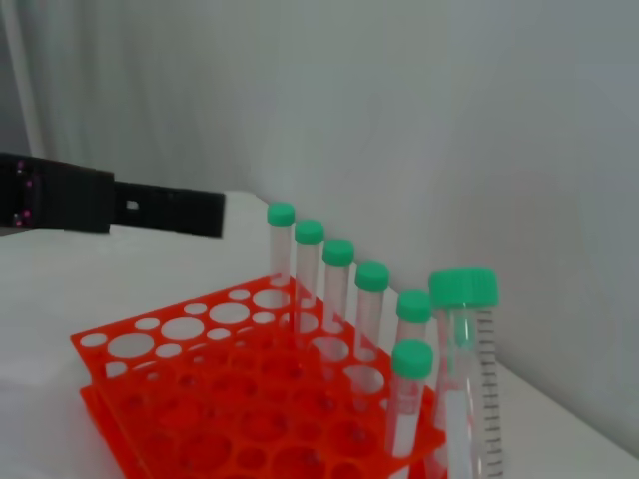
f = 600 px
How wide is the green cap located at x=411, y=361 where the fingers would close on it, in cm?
Probably around 2.0 cm.

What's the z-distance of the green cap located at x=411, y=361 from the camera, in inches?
11.6 in from the camera.

